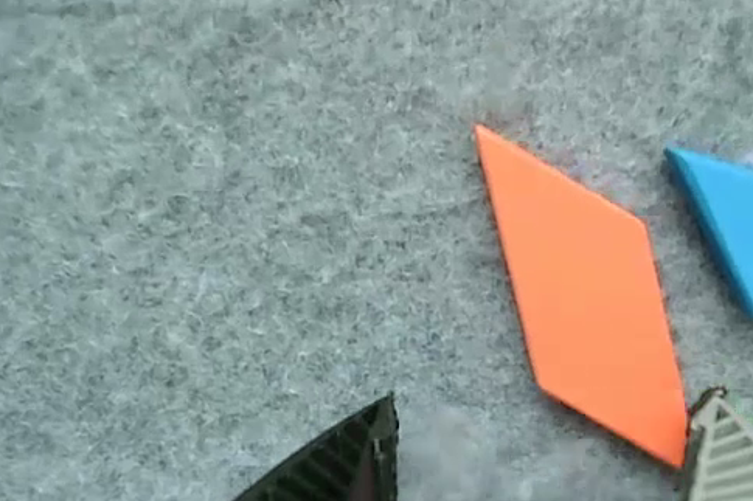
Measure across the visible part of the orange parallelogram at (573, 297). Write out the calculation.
Real size ≈ 2.5 cm
Edges: (517, 311), (659, 276)
Size in the image = √((659 − 517)² + (311 − 276)²) = 146 px
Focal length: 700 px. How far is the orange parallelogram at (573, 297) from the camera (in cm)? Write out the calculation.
Distance from the camera = focal length × real size ÷ size in the image = 700 × 2.5 ÷ 146 = 12.0 cm
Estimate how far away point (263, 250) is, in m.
0.140
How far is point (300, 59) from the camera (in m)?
0.134
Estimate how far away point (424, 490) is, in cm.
14.3
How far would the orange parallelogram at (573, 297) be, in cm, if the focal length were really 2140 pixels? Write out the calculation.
Distance from the camera = focal length × real size ÷ size in the image = 2140 × 2.5 ÷ 146 = 36.6 cm
